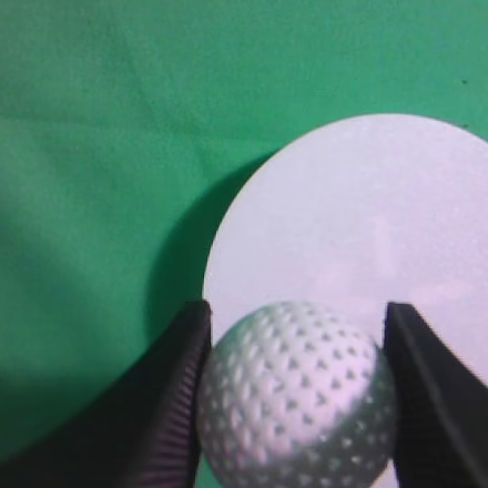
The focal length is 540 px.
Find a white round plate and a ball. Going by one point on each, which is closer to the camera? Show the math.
White round plate: at (378, 210), depth ≈ 18.1 cm
Ball: at (297, 405), depth ≈ 9.1 cm
Compare the depths: 9.1 < 18.1
Answer: ball
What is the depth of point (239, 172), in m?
0.19
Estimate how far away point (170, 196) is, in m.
0.19
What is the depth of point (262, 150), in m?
0.19
